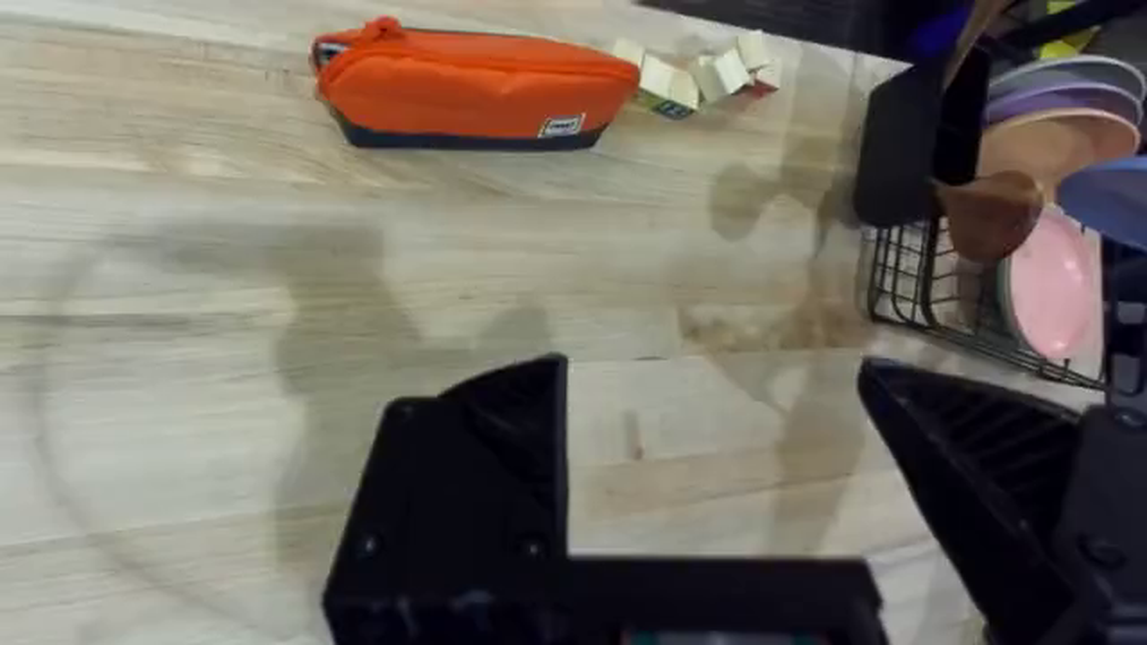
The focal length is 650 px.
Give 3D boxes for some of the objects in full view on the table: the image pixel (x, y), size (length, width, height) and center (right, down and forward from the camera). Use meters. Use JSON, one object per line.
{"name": "orange pencil case", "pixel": [384, 83], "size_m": [0.215, 0.063, 0.095], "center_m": [-0.071, -0.164, 0.474]}
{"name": "small wooden block", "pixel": [721, 76], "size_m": [0.038, 0.031, 0.061], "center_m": [0.119, -0.214, 0.586]}

